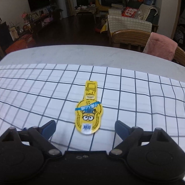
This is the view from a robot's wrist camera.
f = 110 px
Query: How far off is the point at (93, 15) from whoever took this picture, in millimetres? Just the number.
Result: 2435
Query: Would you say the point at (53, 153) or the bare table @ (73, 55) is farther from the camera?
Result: bare table @ (73, 55)
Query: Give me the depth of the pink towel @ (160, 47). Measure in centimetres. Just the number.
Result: 39.1
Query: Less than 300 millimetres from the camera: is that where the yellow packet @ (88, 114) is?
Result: yes
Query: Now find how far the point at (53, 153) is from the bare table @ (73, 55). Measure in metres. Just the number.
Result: 0.313
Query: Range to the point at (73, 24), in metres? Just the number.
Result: 2.633
